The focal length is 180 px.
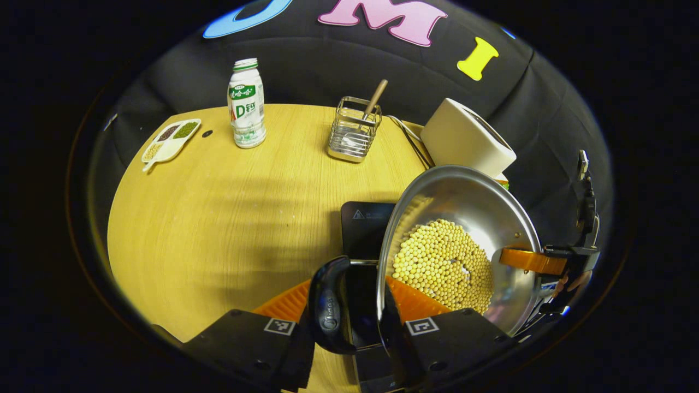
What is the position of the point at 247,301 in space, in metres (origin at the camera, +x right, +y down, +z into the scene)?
(-0.122, 0.138, 0.149)

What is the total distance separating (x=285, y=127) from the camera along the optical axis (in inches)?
13.33

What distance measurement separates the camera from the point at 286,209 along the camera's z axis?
0.770ft

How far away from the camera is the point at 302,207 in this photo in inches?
9.57

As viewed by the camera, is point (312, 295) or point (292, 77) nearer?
point (312, 295)

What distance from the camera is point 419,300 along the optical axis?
8.8cm

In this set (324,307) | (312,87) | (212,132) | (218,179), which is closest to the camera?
(324,307)

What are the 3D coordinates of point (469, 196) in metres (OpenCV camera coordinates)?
(0.165, -0.005, 0.199)

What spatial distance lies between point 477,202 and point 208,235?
0.382 meters

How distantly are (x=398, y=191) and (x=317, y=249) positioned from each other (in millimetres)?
180

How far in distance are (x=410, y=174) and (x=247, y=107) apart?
336 millimetres

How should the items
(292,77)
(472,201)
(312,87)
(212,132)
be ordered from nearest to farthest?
(472,201)
(212,132)
(292,77)
(312,87)

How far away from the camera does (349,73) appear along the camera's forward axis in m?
0.387

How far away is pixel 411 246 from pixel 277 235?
0.167m

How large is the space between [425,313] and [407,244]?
0.381 feet

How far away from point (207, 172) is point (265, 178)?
12.0 cm

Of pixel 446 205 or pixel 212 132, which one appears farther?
pixel 212 132

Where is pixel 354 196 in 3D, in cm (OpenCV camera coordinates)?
(0.8, -0.7, 27.5)

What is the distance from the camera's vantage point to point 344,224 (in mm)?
187

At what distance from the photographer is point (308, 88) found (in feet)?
1.349

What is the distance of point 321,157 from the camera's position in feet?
1.012

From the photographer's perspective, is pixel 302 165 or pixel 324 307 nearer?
pixel 324 307

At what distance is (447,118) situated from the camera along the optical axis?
12.22 inches
